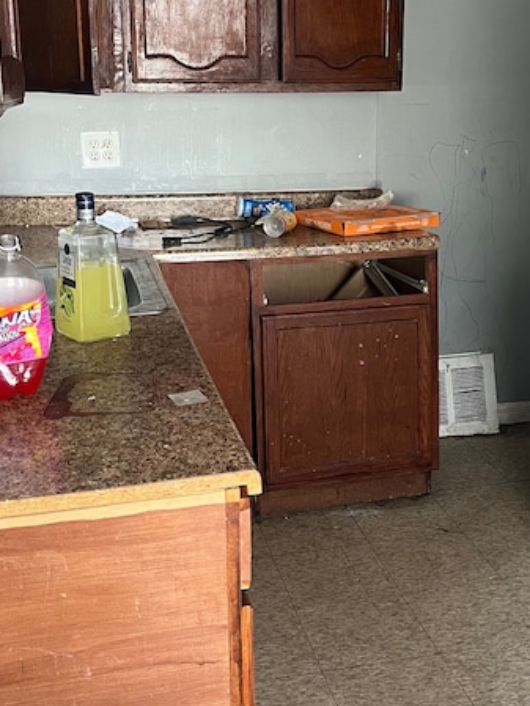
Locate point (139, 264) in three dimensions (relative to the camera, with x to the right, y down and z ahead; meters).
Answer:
(-0.33, -0.23, 2.70)

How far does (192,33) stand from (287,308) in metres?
0.88

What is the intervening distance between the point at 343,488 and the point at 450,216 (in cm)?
110

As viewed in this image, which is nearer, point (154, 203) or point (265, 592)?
point (265, 592)

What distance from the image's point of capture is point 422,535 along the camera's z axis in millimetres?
3059

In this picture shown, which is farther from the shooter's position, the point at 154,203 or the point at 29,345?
the point at 154,203

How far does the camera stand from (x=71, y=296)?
200cm

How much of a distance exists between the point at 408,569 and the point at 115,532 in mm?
1626

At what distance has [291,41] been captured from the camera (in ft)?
10.1

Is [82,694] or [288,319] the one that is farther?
[288,319]

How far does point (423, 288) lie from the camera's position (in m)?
3.10

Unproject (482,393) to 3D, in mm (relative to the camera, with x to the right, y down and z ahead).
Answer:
(817, 153, 3789)

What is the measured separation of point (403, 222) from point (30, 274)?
4.79ft

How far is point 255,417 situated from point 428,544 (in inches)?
24.9

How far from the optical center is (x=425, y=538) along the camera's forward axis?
3039 millimetres

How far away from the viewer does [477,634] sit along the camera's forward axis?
2545 mm

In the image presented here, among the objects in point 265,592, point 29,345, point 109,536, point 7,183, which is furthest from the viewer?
point 7,183

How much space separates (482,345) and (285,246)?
1.15 m

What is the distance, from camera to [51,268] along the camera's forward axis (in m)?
2.67

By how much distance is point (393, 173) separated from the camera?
11.6 feet

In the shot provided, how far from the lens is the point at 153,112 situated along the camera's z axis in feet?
10.9

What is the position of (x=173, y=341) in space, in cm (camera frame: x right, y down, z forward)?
(-18, -2, 201)

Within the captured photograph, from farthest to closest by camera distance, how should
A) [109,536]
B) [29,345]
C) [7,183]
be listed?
1. [7,183]
2. [29,345]
3. [109,536]
